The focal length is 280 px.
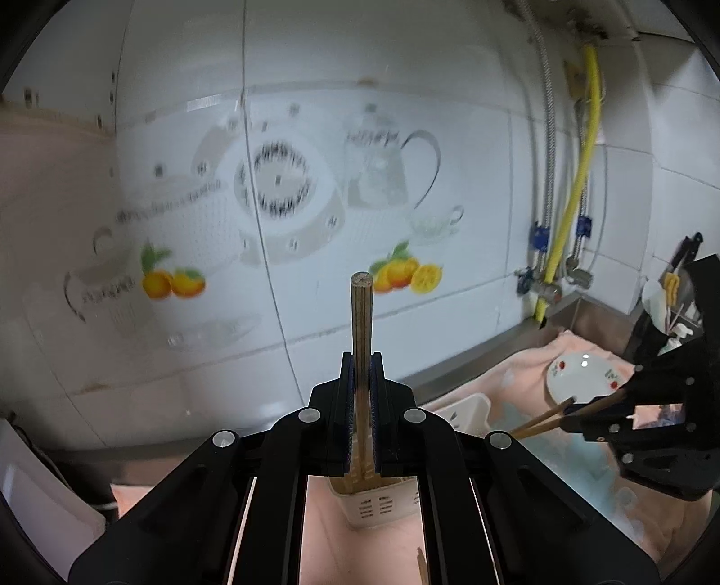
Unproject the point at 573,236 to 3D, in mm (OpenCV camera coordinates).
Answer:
(391, -101, 399)

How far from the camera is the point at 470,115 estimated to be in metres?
0.27

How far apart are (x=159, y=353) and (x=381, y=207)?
276 millimetres

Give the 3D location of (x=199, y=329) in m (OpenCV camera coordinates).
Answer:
(-0.161, 0.038, 0.237)

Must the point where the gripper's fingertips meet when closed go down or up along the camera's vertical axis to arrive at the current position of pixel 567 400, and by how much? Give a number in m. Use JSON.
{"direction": "down", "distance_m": 0.055}

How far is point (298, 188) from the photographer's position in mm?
229

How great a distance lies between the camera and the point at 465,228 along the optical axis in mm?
321

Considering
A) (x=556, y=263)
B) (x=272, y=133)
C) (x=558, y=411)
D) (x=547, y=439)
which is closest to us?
(x=558, y=411)

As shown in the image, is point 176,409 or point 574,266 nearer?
point 176,409

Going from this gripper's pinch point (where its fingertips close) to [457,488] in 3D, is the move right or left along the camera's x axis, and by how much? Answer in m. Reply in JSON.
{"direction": "right", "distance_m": 0.023}

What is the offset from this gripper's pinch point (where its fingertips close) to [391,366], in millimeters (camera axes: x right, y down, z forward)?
(38, 66, 226)

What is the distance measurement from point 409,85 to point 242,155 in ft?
0.59

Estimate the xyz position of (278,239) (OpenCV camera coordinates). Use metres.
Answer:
(-0.076, -0.046, 0.240)

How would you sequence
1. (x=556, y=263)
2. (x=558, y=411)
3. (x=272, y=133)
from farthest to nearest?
1. (x=556, y=263)
2. (x=272, y=133)
3. (x=558, y=411)

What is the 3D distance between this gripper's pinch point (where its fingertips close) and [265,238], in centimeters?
15.8

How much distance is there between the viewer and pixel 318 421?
77mm

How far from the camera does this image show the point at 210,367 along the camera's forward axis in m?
0.26

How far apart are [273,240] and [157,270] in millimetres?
115

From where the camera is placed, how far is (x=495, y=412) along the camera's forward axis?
41.3 centimetres

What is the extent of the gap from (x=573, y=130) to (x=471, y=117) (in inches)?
12.00

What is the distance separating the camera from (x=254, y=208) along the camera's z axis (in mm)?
220

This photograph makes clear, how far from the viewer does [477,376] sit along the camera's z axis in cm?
41.2

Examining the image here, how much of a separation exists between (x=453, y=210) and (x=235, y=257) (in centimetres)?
24.1

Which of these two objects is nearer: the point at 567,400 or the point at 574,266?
the point at 567,400

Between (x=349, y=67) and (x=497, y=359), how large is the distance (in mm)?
468

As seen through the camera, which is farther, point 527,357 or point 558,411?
point 527,357

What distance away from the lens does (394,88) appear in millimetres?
223
